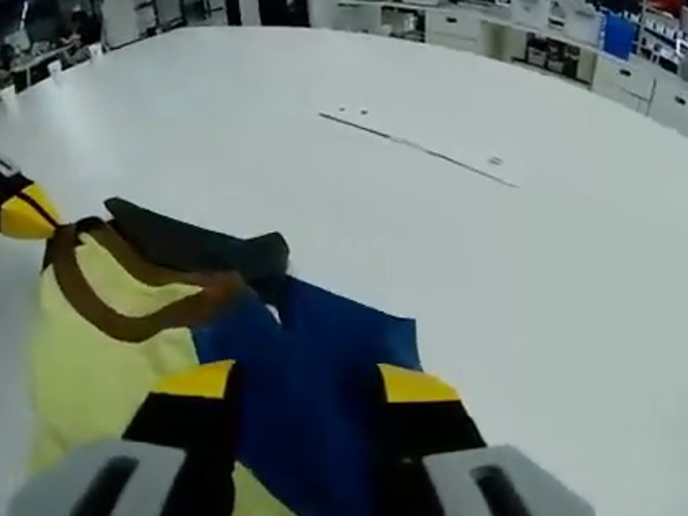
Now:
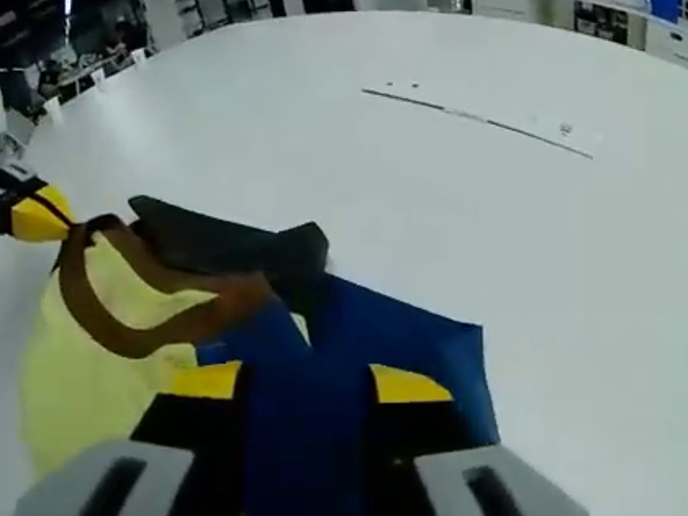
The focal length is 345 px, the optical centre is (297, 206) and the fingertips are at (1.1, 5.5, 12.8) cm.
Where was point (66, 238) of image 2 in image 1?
[51, 237]
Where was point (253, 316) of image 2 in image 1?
[235, 307]
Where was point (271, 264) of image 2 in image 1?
[243, 265]
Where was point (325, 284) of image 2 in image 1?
[285, 283]
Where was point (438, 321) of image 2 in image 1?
[379, 316]
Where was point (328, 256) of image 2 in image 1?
[288, 260]
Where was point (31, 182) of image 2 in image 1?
[16, 179]
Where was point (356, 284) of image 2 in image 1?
[309, 283]
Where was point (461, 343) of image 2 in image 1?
[398, 333]
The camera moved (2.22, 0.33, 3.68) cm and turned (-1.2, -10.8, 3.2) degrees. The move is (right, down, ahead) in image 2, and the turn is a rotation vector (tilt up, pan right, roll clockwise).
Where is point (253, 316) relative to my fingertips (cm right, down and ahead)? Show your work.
In image 1: (235, 307)
Lens distortion: small
Corrected for the turn = (235, 307) rotated by (1.2, 10.8, -3.2) degrees = (306, 299)
Parallax in x = 306 - 253 = 53 px
Pixels from centre = 306 - 297 = 9 px
Depth = (focal length * move right - pixels from centre * move ahead) / parallax = (345 * 2.22 - 9 * 3.68) / 53 = (765.9 - 33.12) / 53 = 732.78 / 53 = 13.8 cm
Right of the camera ~ -1.9 cm
Down from the camera ~ 4.6 cm
From the fingertips = (right, down, depth) - fingertips = (-1.9, 4.6, 13.8) - (1.1, 5.5, 12.8) = (-3.0, -0.9, 1.0) cm
Between the fingers? maybe
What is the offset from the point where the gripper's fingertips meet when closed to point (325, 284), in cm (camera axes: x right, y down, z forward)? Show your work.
In image 1: (285, 283)
Lens distortion: small
Corrected for the turn = (285, 283) rotated by (1.2, 10.8, -3.2) degrees = (355, 275)
Parallax in x = 355 - 325 = 30 px
Pixels from centre = 355 - 297 = 58 px
Depth = (focal length * move right - pixels from centre * move ahead) / parallax = (345 * 2.22 - 58 * 3.68) / 30 = (765.9 - 213.44) / 30 = 552.46 / 30 = 18.4 cm
Right of the camera = (x - centre x) * depth / focal length = (325 - 297) * 18.4 / 345 = 1.5 cm
Down from the camera = (y - centre y) * depth / focal length = (284 - 206) * 18.4 / 345 = 4.2 cm
From the fingertips = (right, down, depth) - fingertips = (1.5, 4.2, 18.4) - (1.1, 5.5, 12.8) = (0.4, -1.3, 5.6) cm
Between the fingers? no
